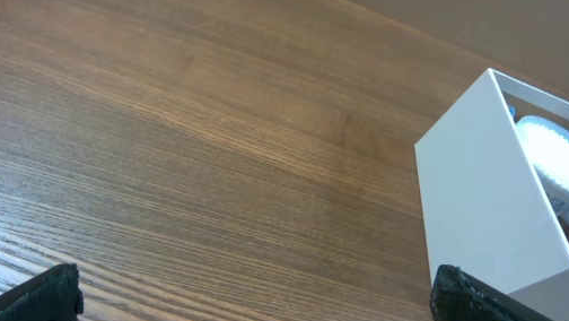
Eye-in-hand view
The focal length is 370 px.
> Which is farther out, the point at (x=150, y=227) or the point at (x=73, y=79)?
point at (x=73, y=79)
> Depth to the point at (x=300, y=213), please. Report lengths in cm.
28.2
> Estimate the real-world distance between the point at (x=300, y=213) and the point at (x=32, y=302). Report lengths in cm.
21.9
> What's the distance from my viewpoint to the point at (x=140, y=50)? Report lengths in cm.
33.3
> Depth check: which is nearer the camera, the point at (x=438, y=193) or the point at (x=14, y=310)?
point at (x=14, y=310)
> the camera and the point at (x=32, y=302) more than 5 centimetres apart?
Yep.
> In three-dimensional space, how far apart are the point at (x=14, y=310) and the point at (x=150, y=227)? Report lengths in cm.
16.7
